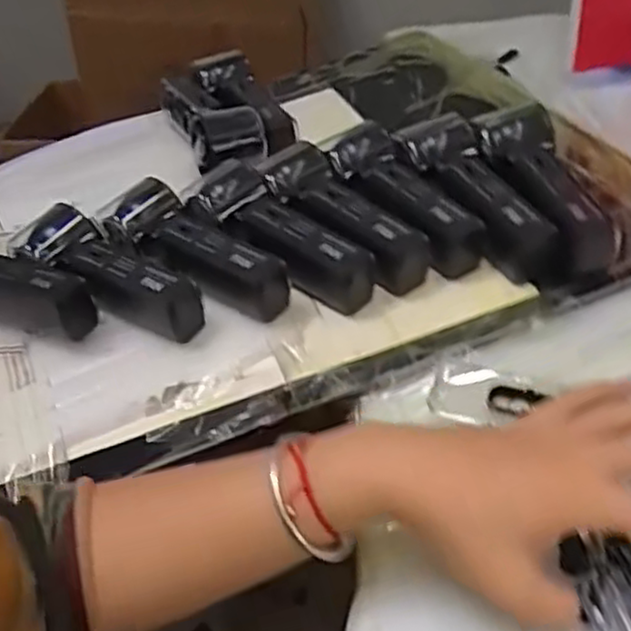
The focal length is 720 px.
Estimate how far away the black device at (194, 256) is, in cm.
51.6
